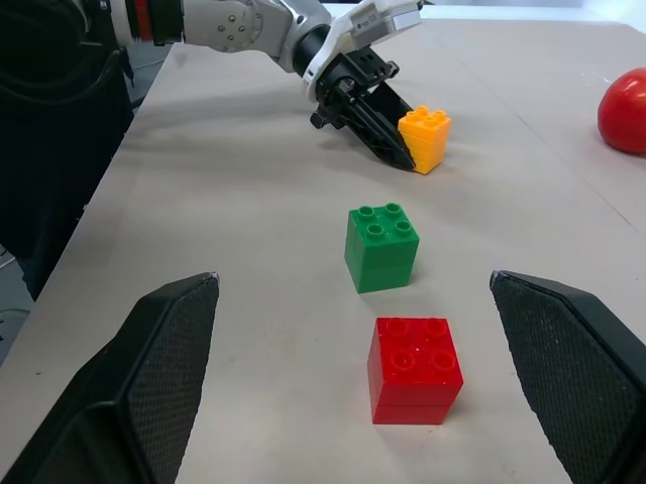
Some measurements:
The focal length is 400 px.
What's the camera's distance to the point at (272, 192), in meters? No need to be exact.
I'd estimate 0.29 m.

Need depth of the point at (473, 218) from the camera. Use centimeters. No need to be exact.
Estimated at 27 cm.

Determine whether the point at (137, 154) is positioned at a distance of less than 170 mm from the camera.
no

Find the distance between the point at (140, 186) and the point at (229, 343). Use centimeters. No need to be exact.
16 cm or so.

